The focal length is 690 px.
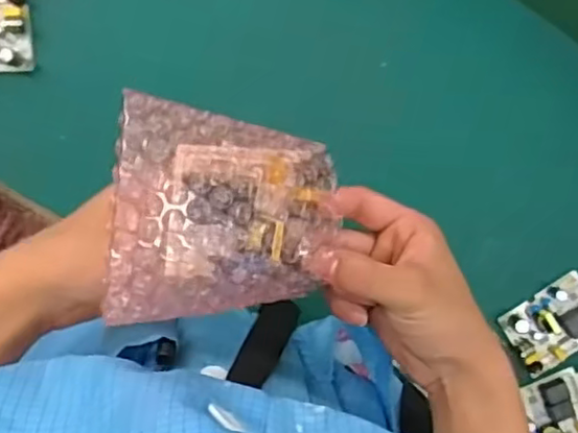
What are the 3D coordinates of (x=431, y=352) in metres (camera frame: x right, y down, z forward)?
(0.076, 0.073, 0.365)

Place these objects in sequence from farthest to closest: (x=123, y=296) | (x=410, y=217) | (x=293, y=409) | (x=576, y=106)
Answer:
(x=576, y=106) > (x=410, y=217) > (x=293, y=409) > (x=123, y=296)

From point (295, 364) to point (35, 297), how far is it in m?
0.162

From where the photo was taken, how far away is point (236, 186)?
320mm

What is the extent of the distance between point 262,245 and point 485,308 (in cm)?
32.9

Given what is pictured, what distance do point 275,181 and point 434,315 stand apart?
0.362 ft

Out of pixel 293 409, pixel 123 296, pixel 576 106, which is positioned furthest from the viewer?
pixel 576 106

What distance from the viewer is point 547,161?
1.961 ft

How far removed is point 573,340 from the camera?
1.905 ft

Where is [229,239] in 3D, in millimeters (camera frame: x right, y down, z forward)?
(-27, 11, 322)

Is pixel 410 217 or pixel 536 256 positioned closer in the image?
pixel 410 217

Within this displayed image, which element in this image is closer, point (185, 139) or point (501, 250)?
point (185, 139)

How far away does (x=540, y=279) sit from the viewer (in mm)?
590

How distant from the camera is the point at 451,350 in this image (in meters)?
0.365

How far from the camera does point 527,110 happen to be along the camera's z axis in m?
0.597

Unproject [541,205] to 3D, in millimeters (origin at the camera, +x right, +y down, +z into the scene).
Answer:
(225, -10, 600)

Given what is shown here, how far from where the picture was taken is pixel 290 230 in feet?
1.113

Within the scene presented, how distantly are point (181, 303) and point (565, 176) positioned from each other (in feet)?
1.334

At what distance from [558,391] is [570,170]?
194mm

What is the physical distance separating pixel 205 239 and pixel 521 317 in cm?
35.9

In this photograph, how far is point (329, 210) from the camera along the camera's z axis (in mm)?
350

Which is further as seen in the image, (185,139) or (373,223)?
(373,223)

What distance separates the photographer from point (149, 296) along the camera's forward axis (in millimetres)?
313
